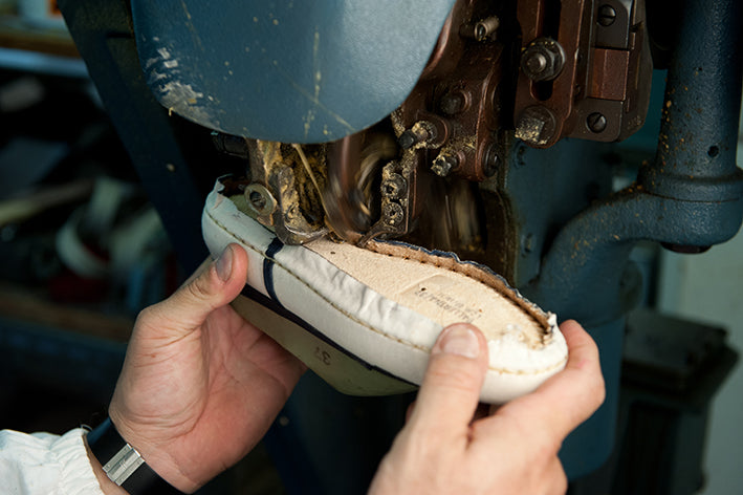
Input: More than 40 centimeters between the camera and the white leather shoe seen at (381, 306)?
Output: yes
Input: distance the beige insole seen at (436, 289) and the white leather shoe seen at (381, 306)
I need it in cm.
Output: 3.8
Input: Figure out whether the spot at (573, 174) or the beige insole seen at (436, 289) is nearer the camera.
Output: beige insole seen at (436, 289)
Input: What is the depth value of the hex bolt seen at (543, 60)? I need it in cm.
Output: 67.1
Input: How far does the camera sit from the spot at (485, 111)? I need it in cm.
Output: 69.9
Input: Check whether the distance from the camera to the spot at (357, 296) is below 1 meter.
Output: yes
